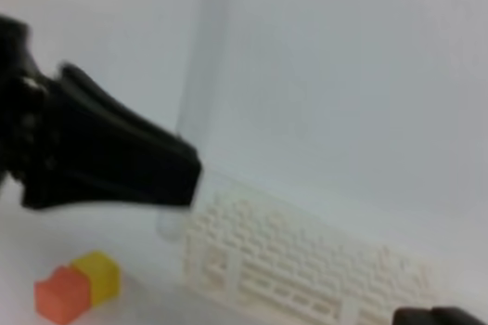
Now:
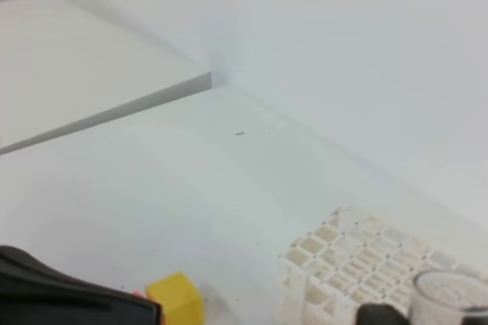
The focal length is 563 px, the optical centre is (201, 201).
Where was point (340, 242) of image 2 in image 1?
[224, 217]
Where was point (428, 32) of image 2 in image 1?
[270, 72]
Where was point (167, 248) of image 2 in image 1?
[76, 243]
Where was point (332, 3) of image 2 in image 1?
[196, 52]
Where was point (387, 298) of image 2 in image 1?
[264, 248]
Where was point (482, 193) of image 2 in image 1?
[317, 191]
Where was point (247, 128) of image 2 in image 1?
hidden
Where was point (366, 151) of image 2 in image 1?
[229, 170]
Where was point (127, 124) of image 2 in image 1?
hidden
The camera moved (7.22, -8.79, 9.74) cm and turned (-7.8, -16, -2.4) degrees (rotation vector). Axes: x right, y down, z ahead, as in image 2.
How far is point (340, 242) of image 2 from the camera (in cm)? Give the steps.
Same point in image 1: (224, 217)
Lens distortion: small
Corrected for the turn = (224, 217) rotated by (7.8, 16, 2.4) degrees = (389, 143)
Disparity in y = 143 - 242 = -99 px
Pixels from centre = 143 - 201 = -58 px
Depth = (focal length × move down - pixels from centre × move ahead) / disparity = (563 × (-8.79) - (-58) × 9.74) / (-99) = (-4948.77 - (-564.92)) / (-99) = -4383.85 / (-99) = 44.3 cm
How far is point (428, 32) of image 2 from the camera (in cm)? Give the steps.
Same point in image 1: (270, 72)
Lens distortion: small
Corrected for the turn = (270, 72) rotated by (7.8, 16, 2.4) degrees = (455, -20)
Disparity in y = -20 - 32 = -52 px
Pixels from centre = -20 - 201 = -221 px
Depth = (focal length × move down - pixels from centre × move ahead) / disparity = (563 × (-8.79) - (-221) × 9.74) / (-52) = (-4948.77 - (-2152.54)) / (-52) = -2796.23 / (-52) = 53.8 cm
